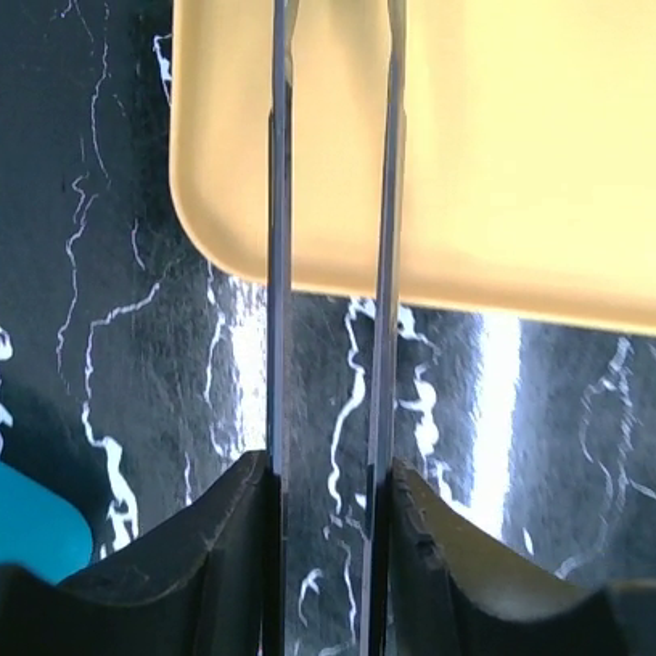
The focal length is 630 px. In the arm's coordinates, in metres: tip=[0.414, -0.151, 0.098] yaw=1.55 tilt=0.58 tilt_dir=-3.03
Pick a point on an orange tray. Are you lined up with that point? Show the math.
Orange tray: at (627, 164)
Where the gripper would land: (354, 375)
Offset right in the image ≈ 0.087 m
Offset up in the image ≈ 0.076 m
Image right, in the arm's axes = (cos(yaw), sin(yaw)) = (cos(1.55), sin(1.55)) = (0.021, 1.000)
Image up, in the arm's axes = (-sin(yaw), cos(yaw)) = (-1.000, 0.021)
Move = offset right · image right + offset up · image up = 0.087 · (0.021, 1.000) + 0.076 · (-1.000, 0.021) = (-0.074, 0.089) m
Goal = tip + move = (0.414, -0.151) + (-0.074, 0.089) = (0.340, -0.062) m
Length of the move = √((-0.074)² + 0.089²) = 0.116 m
Lined up (within 0.02 m)? 0.116 ≥ 0.02, so no
